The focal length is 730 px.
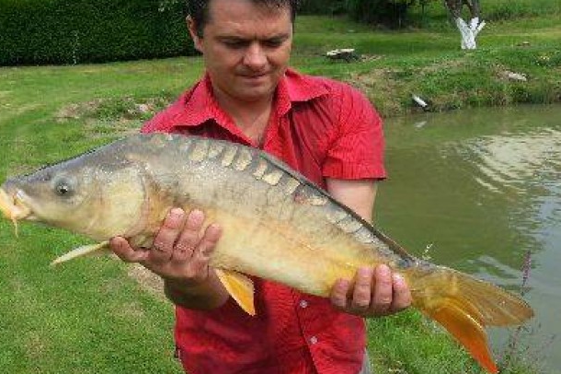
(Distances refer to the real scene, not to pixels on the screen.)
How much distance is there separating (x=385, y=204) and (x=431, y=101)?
681 cm

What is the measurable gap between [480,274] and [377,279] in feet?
20.6

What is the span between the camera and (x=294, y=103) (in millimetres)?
2460

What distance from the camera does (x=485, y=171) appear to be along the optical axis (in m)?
12.3

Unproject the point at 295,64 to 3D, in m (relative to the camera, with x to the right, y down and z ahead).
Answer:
(0.42, -3.41, 20.50)

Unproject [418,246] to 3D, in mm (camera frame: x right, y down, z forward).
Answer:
(1684, 723, 9010)

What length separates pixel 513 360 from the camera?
542 cm

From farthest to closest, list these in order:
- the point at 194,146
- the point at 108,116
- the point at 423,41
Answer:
the point at 423,41 → the point at 108,116 → the point at 194,146

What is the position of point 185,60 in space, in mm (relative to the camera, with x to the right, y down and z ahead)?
(-3002, -3989, 22986)

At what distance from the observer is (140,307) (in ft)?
18.8

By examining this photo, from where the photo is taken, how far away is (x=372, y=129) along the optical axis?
100 inches

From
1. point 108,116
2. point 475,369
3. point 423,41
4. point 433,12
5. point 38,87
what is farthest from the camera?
point 433,12

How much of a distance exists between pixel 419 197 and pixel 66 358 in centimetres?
717

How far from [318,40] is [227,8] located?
2263 centimetres

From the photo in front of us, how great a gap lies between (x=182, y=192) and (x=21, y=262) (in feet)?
16.5

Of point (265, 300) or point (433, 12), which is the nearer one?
point (265, 300)

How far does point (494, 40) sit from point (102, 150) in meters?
22.9

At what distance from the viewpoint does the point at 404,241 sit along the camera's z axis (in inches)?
364

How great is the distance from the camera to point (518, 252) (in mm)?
8814

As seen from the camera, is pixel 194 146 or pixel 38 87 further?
pixel 38 87

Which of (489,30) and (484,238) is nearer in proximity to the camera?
(484,238)

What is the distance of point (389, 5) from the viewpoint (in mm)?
27876

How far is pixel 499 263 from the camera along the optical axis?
28.0 feet
